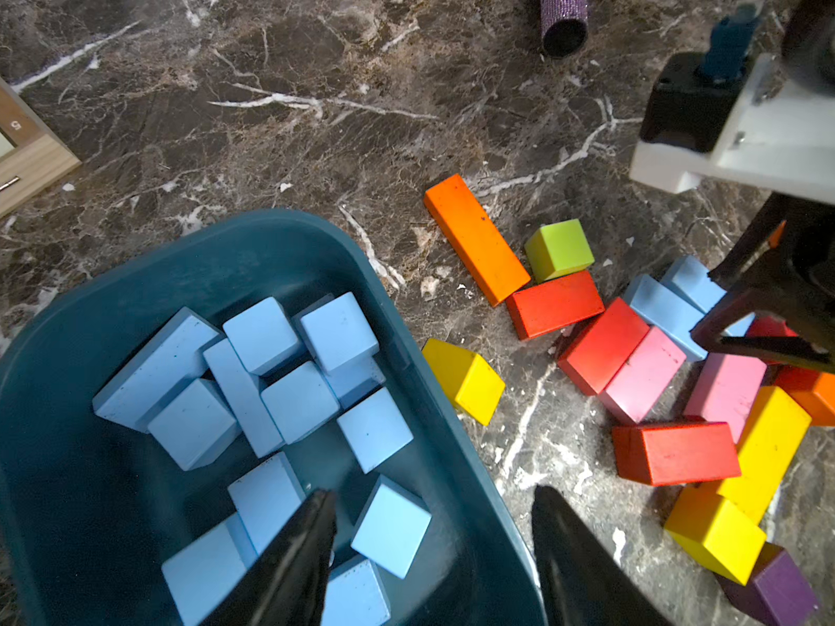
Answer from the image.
<question>remaining TCP advance to the dark teal tray @ (270, 221)?</question>
<answer>110 mm.</answer>
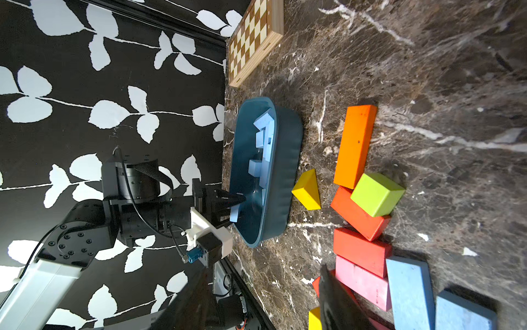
<question>remaining TCP advance to the tray @ (285, 160)?</question>
<answer>204 mm.</answer>
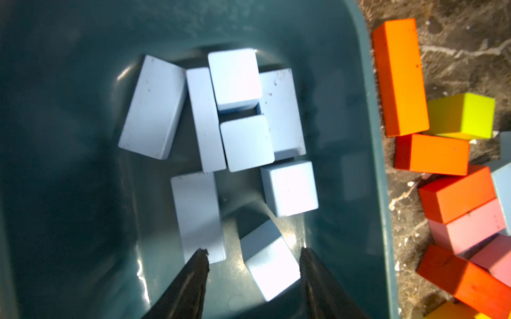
<question>remaining TCP advance to the blue building blocks @ (246, 144)?</question>
<answer>40 mm.</answer>
